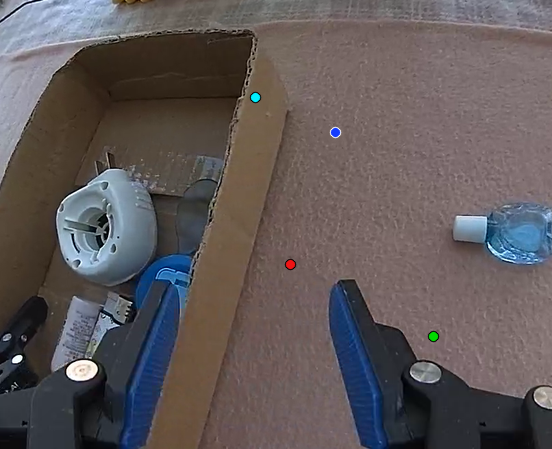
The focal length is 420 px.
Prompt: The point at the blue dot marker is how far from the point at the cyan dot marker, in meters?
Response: Estimated: 0.064m.

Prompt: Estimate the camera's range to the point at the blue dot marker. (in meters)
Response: 0.252m, roughly.

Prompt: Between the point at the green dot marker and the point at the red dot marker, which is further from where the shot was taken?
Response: I'd go with the point at the red dot marker.

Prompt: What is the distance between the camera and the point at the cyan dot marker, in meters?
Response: Around 0.209m.

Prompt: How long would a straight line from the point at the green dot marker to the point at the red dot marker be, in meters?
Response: approx 0.087m

